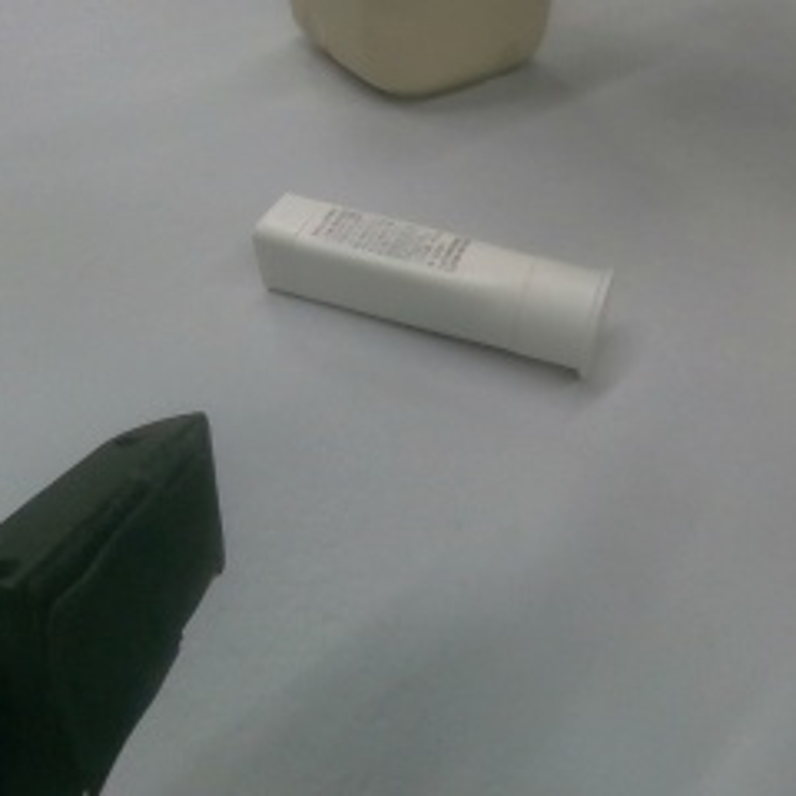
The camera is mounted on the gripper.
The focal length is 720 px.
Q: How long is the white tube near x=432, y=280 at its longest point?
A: approx. 8.9cm
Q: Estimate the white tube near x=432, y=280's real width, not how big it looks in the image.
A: approx. 2.4cm
